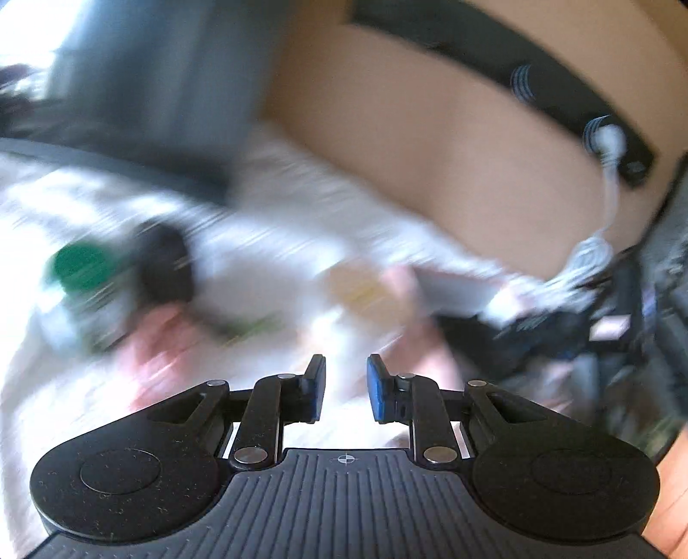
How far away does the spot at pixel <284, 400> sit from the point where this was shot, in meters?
0.092 meters
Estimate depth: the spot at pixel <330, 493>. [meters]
0.048 meters
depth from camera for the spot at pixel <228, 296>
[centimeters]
30.0 centimeters
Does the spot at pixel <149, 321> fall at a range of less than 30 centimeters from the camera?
Yes
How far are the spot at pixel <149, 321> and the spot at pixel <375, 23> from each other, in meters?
0.364 meters
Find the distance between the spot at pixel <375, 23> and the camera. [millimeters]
258 millimeters
